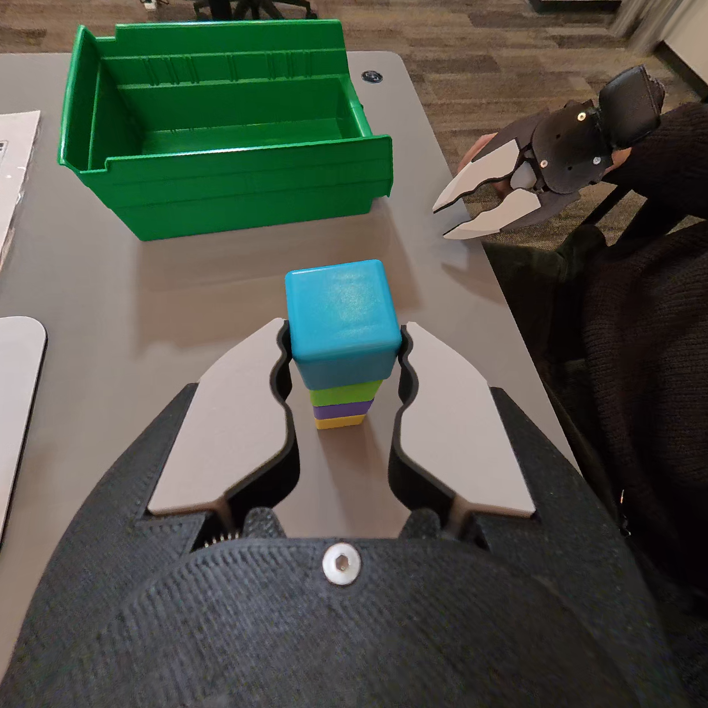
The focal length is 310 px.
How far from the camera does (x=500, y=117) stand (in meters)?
1.700

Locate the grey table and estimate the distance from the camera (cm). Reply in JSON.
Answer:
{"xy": [135, 300], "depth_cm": 31.4}

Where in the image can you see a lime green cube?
(344, 393)

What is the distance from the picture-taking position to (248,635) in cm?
4.3

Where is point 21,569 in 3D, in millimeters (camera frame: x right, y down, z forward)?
(-241, 156, 224)

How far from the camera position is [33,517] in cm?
23.6

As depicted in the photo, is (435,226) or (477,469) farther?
(435,226)

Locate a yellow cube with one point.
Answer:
[339, 421]

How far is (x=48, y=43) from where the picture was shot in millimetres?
1584

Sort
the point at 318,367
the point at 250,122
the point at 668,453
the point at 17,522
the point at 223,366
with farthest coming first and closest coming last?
the point at 250,122
the point at 668,453
the point at 17,522
the point at 318,367
the point at 223,366

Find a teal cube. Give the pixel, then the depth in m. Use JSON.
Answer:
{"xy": [339, 318], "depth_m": 0.117}

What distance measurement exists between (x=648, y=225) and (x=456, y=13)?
2742 millimetres

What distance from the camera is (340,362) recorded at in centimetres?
12.0

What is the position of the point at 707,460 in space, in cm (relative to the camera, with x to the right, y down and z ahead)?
(30.2, 9.1, 27.7)

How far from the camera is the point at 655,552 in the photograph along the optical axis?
32.3cm

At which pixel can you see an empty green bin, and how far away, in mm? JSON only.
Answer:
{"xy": [216, 170], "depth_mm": 280}

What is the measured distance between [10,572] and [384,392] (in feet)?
1.021

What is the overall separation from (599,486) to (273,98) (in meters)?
0.598

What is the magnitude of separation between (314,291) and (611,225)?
1899 millimetres

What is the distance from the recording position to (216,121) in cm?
41.3

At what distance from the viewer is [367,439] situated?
28.3 cm

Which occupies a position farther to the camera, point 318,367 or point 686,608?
point 686,608
